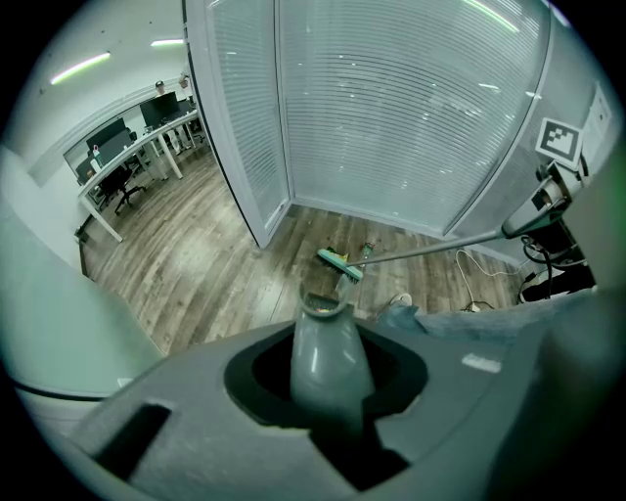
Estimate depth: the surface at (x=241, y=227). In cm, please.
about 100.2cm
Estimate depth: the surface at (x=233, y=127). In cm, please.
about 41.7cm
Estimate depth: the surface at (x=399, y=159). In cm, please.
about 68.7cm
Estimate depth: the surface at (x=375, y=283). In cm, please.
about 78.2cm
